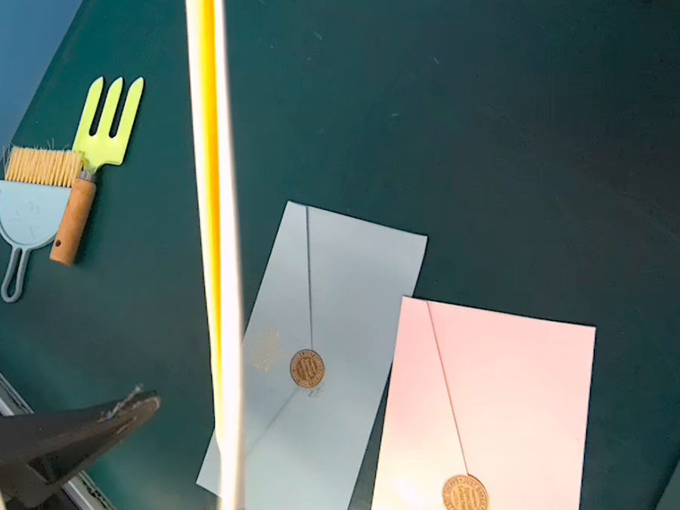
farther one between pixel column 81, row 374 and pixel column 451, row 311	Pixel column 81, row 374
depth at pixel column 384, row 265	39.2 cm
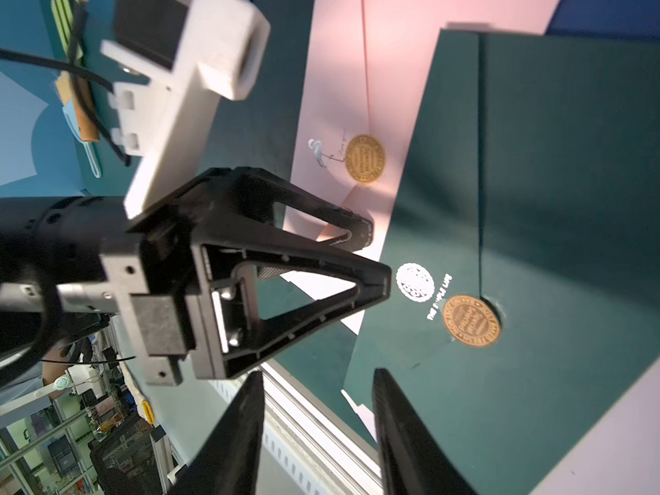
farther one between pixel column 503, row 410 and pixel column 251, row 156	Pixel column 251, row 156
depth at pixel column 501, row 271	13.6 cm
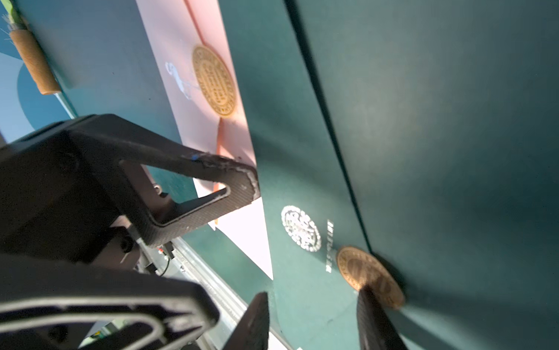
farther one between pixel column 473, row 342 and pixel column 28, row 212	Pixel column 28, row 212
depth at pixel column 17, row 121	57.1 cm
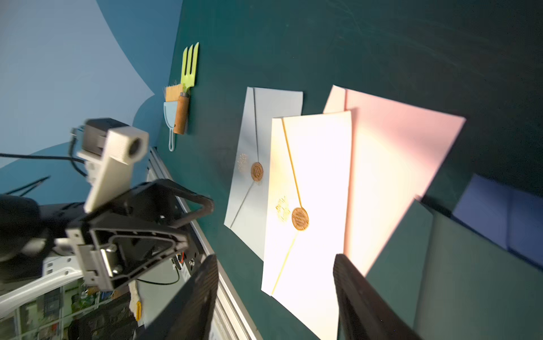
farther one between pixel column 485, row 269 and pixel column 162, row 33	Pixel column 162, row 33
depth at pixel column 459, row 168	13.7 cm
